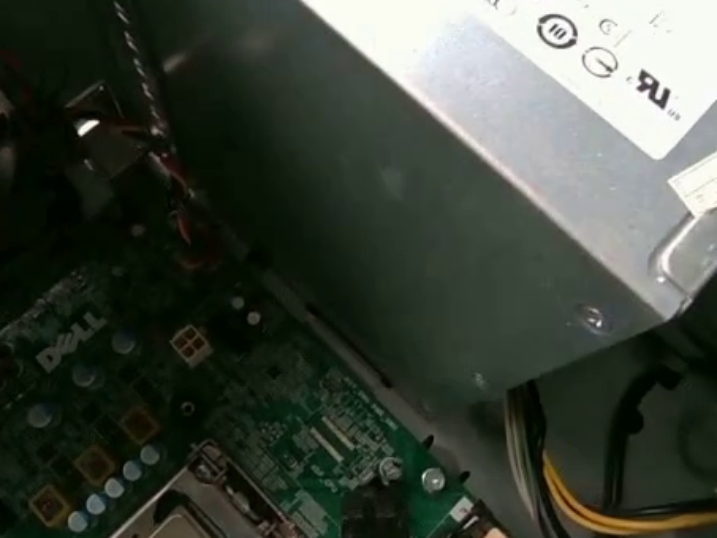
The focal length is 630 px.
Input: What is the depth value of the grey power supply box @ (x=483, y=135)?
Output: The distance between the lens and the grey power supply box @ (x=483, y=135) is 9 cm.
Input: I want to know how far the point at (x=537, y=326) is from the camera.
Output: From where the picture was taken, the point at (x=537, y=326) is about 12 cm away.
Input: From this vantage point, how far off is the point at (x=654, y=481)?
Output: From where the picture was taken, the point at (x=654, y=481) is about 23 cm away.
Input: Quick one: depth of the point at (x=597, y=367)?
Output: The point at (x=597, y=367) has a depth from the camera of 24 cm.
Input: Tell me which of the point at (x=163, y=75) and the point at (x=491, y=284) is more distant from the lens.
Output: Comparing the point at (x=163, y=75) with the point at (x=491, y=284), the object at greater depth is the point at (x=163, y=75).
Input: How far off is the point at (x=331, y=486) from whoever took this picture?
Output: Seen from the camera, the point at (x=331, y=486) lies at a depth of 21 cm.
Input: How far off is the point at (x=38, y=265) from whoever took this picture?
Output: The camera sees the point at (x=38, y=265) at a depth of 22 cm.
